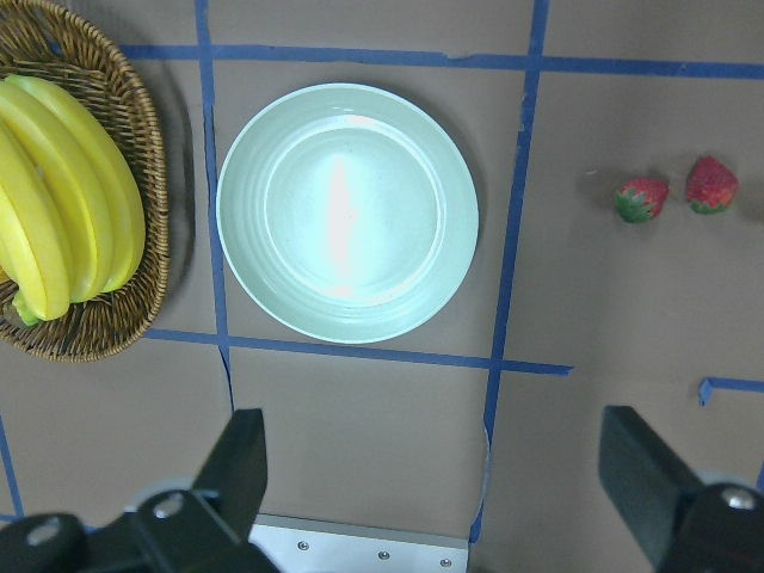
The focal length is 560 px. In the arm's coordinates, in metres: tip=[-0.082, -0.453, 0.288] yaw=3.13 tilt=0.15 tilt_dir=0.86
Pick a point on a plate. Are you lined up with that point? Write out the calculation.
Plate: pixel (349, 203)
Where the gripper would land: (449, 220)
Offset right in the image ≈ -0.077 m
Offset up in the image ≈ 0.012 m
Image right, in the arm's axes = (cos(yaw), sin(yaw)) = (cos(3.13), sin(3.13)) = (-1.000, 0.012)
Image up, in the arm's axes = (-sin(yaw), cos(yaw)) = (-0.012, -1.000)
Move = offset right × image right + offset up × image up = -0.077 × (-1.000, 0.012) + 0.012 × (-0.012, -1.000) = (0.077, -0.013) m
Goal = tip + move = (-0.082, -0.453) + (0.077, -0.013) = (-0.005, -0.466) m
Length of the move = √(0.077² + (-0.013)²) = 0.078 m
Lined up (within 0.02 m)? 0.078 ≥ 0.02, so no
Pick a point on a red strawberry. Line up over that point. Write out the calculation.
Red strawberry: pixel (712, 184)
Where the gripper would land: (449, 220)
Offset right in the image ≈ 0.178 m
Offset up in the image ≈ 0.028 m
Image right, in the arm's axes = (cos(yaw), sin(yaw)) = (cos(3.13), sin(3.13)) = (-1.000, 0.012)
Image up, in the arm's axes = (-sin(yaw), cos(yaw)) = (-0.012, -1.000)
Move = offset right × image right + offset up × image up = 0.178 × (-1.000, 0.012) + 0.028 × (-0.012, -1.000) = (-0.178, -0.026) m
Goal = tip + move = (-0.082, -0.453) + (-0.178, -0.026) = (-0.260, -0.479) m
Length of the move = √((-0.178)² + (-0.026)²) = 0.180 m
Lined up to begin with (within 0.02 m)? 0.180 ≥ 0.02, so no
